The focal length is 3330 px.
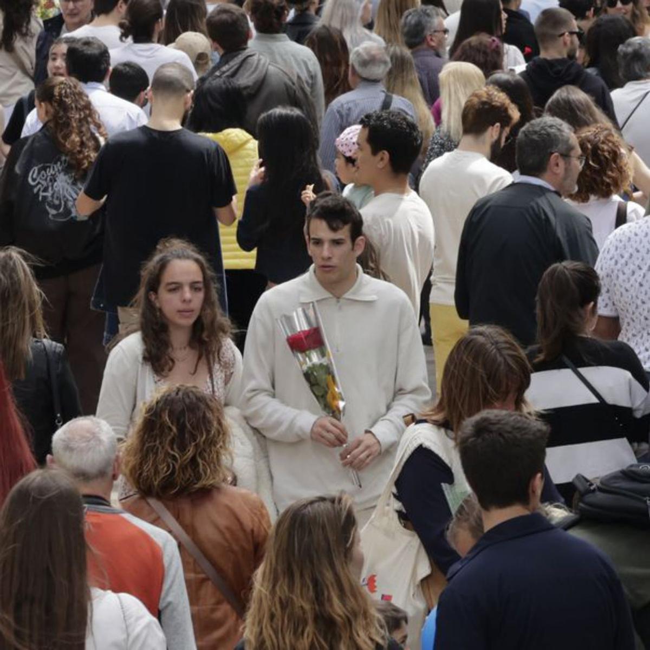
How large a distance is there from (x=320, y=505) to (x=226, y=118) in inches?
446

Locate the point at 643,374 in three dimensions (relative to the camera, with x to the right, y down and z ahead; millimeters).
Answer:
(1218, 190, 12734)

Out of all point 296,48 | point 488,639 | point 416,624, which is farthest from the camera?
point 296,48

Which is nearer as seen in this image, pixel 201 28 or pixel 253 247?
pixel 253 247

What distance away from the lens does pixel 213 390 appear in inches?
524

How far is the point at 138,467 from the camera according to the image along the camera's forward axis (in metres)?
10.7

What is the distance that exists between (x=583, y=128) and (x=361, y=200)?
1539 mm

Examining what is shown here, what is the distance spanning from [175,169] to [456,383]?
606cm

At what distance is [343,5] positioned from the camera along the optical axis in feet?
83.2

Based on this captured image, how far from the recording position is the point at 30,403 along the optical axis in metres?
13.2

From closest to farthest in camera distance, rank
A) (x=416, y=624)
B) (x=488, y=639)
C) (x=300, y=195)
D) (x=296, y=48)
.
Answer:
(x=488, y=639) < (x=416, y=624) < (x=300, y=195) < (x=296, y=48)

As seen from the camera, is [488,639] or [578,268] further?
[578,268]

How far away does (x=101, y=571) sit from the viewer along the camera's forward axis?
9312mm

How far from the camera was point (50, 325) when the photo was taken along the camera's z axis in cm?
1856

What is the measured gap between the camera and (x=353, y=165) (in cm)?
1670

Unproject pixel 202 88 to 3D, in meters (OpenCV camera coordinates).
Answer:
(-0.74, -1.43, 20.06)

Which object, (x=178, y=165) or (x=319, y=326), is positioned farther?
(x=178, y=165)

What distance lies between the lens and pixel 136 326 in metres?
13.5

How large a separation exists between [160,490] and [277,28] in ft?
39.4

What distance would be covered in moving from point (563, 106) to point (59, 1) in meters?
9.92

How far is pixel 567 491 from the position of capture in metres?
12.7

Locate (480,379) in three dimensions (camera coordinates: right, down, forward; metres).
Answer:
(0.52, 0.18, 11.05)

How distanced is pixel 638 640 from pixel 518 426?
1.03m
